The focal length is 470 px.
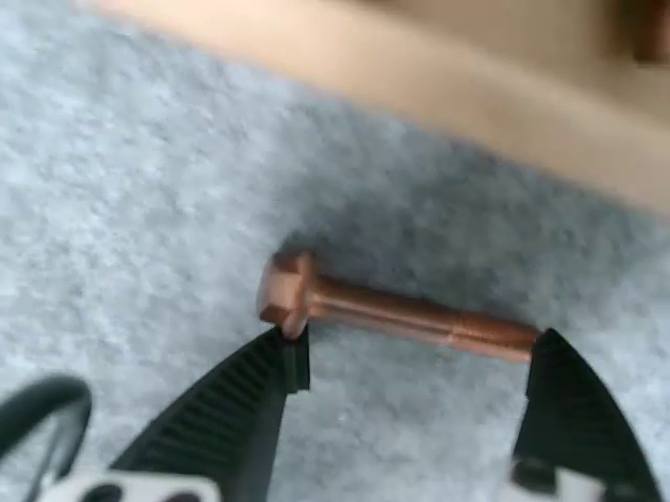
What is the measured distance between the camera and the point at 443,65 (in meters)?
0.091

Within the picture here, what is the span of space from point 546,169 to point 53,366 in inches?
5.19

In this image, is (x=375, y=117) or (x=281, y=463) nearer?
(x=375, y=117)

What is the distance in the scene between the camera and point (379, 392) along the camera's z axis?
0.130 m

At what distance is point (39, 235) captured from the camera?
10.9cm

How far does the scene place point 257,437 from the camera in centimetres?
8.9

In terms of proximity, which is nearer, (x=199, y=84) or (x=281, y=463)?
(x=199, y=84)

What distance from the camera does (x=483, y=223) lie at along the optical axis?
0.356ft

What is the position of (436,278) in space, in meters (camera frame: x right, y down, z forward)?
(0.025, 0.007, 0.115)

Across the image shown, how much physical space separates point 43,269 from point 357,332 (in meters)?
0.077

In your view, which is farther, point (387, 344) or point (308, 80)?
point (387, 344)

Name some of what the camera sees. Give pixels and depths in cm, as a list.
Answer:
- grey desk (127,188): 10.5 cm

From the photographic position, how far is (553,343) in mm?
109

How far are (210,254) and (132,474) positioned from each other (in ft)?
0.165

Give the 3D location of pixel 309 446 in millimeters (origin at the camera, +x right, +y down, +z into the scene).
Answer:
(-7, 57, 138)

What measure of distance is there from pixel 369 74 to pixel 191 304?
69 mm

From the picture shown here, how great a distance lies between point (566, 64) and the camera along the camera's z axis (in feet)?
0.303

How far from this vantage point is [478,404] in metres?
0.131
